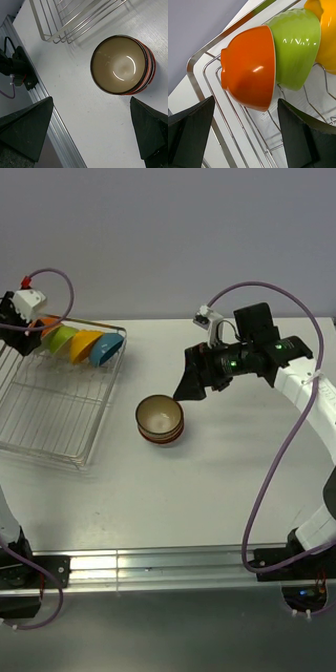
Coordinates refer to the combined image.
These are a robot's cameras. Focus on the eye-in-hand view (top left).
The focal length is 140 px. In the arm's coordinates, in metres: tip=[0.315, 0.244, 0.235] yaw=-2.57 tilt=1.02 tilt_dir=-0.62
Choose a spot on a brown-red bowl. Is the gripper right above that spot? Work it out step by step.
Brown-red bowl: pixel (121, 64)
Where the gripper would land: (128, 95)
Offset right in the picture ≈ -0.027 m
Offset up in the picture ≈ 0.065 m
Picture right, in the arm's axes = (cos(yaw), sin(yaw)) = (cos(-2.57), sin(-2.57)) = (-0.841, -0.541)
Picture up, in the arm's axes = (-sin(yaw), cos(yaw)) = (0.541, -0.841)
Move = offset right · picture right + offset up · picture up = -0.027 · (-0.841, -0.541) + 0.065 · (0.541, -0.841) = (0.058, -0.040) m
New position = tip + move = (0.315, 0.244) + (0.058, -0.040) = (0.373, 0.204) m
Length of the move = √(0.058² + (-0.040)²) = 0.070 m
Lined up (within 0.02 m)? 0.070 ≥ 0.02, so no
